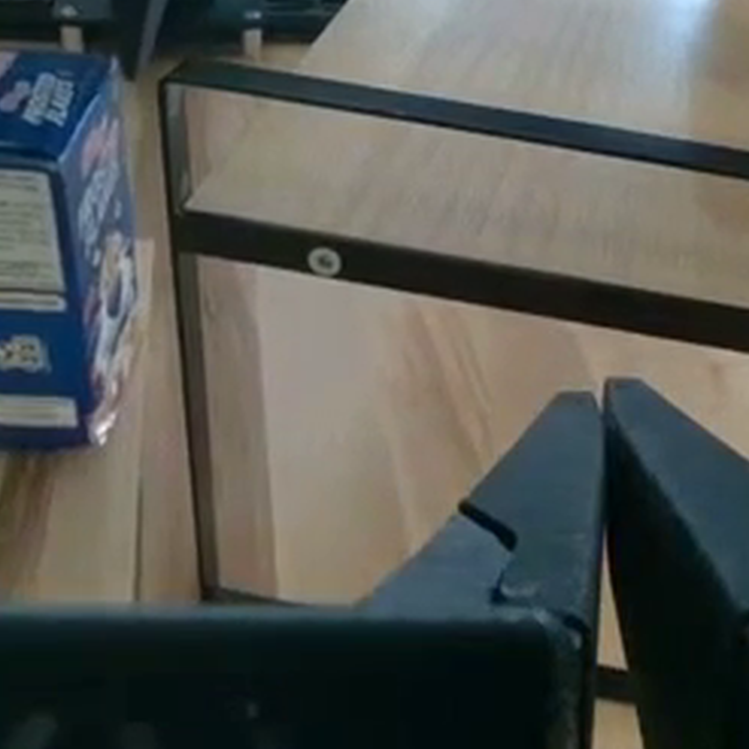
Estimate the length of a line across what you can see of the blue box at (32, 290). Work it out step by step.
Physical size ≈ 13.3 cm
Edges: (4, 53), (52, 447)
Apparent size = √((52 − 4)² + (447 − 53)²) = 397 px
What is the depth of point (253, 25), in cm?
62.1
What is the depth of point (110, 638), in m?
0.036
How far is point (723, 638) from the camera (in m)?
0.063
